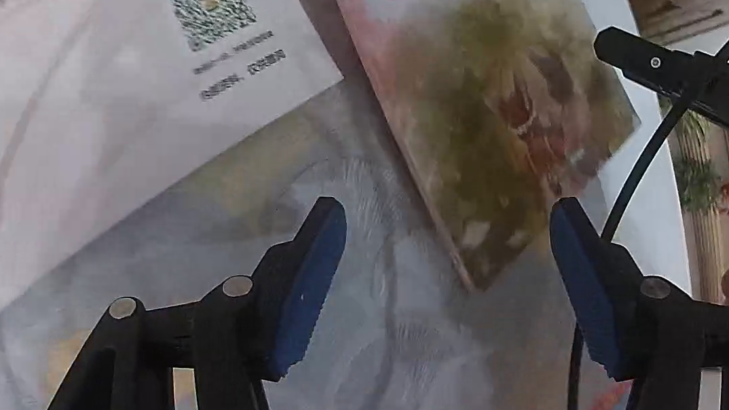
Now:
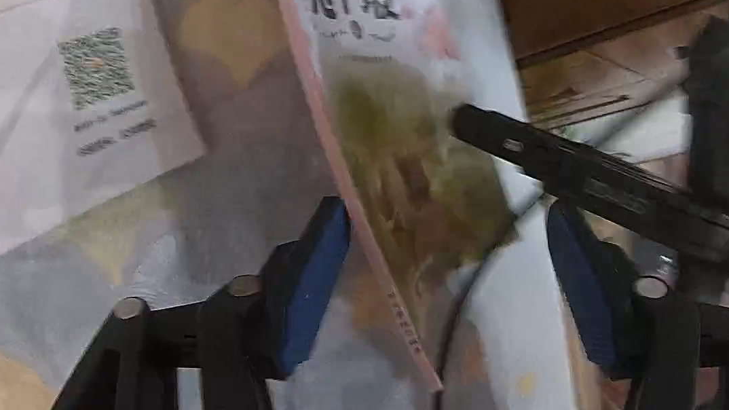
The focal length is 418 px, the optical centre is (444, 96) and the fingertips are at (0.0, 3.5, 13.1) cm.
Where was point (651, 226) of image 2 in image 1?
out of view
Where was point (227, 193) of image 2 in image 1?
[371, 117]
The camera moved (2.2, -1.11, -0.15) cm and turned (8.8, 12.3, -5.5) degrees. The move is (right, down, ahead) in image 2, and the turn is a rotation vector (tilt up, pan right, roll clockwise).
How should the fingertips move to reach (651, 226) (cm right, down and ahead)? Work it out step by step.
In image 1: out of view, so can't triangulate
Estimated depth ≈ 16.4 cm
Right of the camera ≈ 9.2 cm
Down from the camera ≈ 5.8 cm
From the fingertips = (right, down, depth) − fingertips = (9.2, 5.8, 16.4) − (0.0, 3.5, 13.1) = (9.2, 2.3, 3.3) cm
Between the fingers? no
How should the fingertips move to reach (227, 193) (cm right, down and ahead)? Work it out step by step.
In image 1: (371, 117)
Lens distortion: too large to triangulate
Estimated depth ≈ 14.1 cm
Right of the camera ≈ -8.3 cm
Down from the camera ≈ 3.7 cm
From the fingertips = (right, down, depth) − fingertips = (-8.3, 3.7, 14.1) − (0.0, 3.5, 13.1) = (-8.3, 0.2, 1.0) cm
Between the fingers? no
